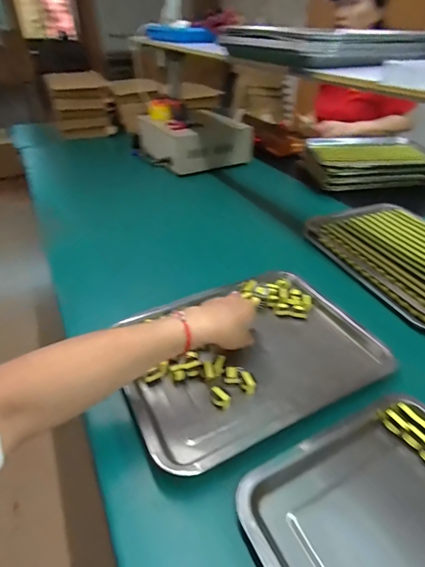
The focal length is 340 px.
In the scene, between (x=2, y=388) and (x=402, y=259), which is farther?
(x=402, y=259)

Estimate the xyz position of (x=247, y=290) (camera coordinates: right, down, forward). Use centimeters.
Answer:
(6.5, 1.3, 63.3)

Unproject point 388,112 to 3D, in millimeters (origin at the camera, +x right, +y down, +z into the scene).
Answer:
(705, -682, 1355)

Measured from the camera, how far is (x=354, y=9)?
1.227m

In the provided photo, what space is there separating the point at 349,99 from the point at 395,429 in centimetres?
139.4

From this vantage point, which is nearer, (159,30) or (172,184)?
(159,30)

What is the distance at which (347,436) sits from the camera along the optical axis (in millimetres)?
421

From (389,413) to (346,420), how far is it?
0.056 metres

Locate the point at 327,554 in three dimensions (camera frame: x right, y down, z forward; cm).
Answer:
(11.4, 26.9, 33.6)

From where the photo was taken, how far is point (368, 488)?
38.5 cm

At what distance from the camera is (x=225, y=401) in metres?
0.445

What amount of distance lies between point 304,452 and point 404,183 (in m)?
1.032

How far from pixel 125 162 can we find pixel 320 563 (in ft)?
4.499

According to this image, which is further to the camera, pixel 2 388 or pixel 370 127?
pixel 370 127

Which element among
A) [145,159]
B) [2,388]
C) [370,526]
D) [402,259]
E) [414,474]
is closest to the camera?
[2,388]

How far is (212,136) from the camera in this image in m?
1.110

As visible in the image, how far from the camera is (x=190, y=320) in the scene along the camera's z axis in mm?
415

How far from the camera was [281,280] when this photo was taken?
0.657 m

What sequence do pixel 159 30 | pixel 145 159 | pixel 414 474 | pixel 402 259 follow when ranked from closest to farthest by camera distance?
pixel 414 474
pixel 402 259
pixel 159 30
pixel 145 159

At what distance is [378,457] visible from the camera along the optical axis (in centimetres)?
41.0

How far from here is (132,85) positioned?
4.806ft

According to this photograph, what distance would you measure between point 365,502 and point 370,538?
3.4 cm

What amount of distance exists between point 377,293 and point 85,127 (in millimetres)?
1455
